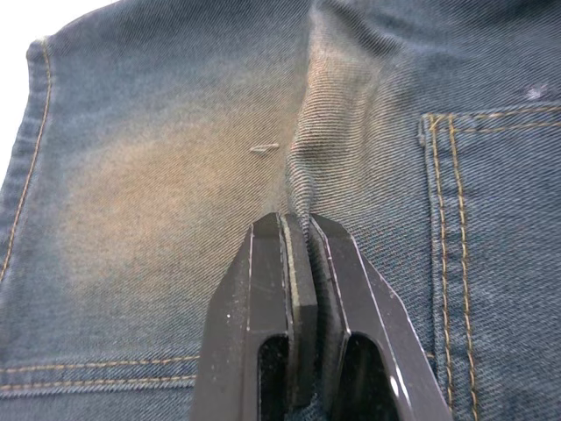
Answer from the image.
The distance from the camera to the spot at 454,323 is 0.077 m.
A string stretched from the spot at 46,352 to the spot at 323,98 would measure 0.118 m.
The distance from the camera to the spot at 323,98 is 0.106 m.
